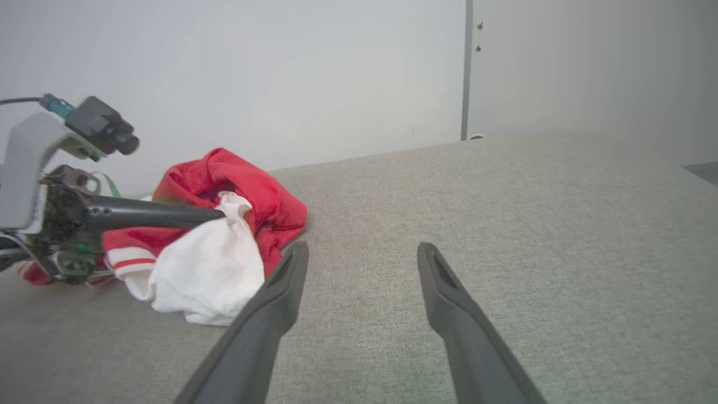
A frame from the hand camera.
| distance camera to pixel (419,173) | 31 cm |
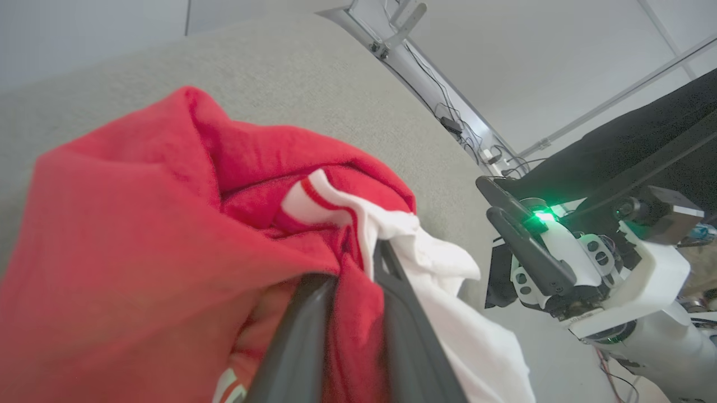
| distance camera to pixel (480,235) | 42 cm |
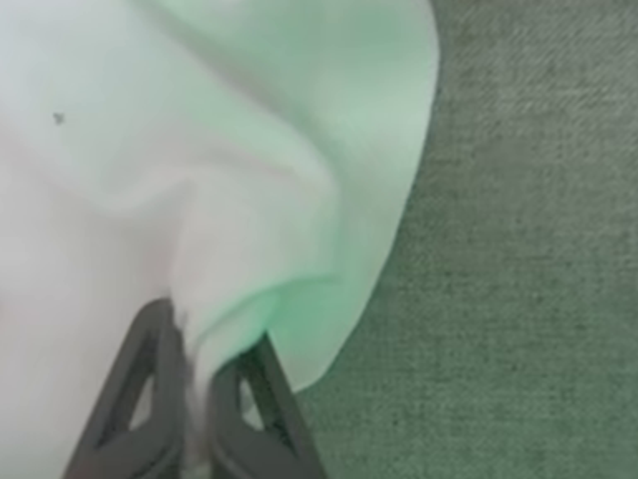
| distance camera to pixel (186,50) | 12 cm |
